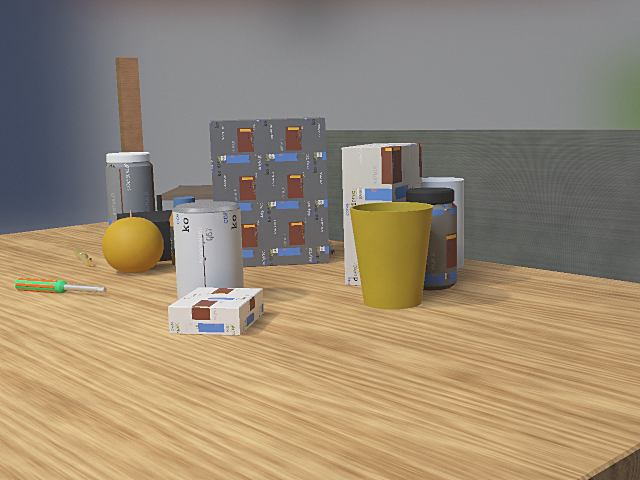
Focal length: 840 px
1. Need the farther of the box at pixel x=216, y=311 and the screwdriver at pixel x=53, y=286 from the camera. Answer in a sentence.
The screwdriver is more distant.
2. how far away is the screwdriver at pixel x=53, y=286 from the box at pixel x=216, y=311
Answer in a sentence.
It comes to 30 cm.
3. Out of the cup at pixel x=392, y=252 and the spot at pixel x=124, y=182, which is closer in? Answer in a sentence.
The cup at pixel x=392, y=252 is the nearer one.
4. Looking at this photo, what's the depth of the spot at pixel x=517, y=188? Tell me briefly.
142 cm from the camera.
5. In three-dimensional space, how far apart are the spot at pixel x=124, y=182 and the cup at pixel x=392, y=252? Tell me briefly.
Looks like 60 cm.
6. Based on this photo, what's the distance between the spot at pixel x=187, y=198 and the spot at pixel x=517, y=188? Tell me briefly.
58 cm or so.
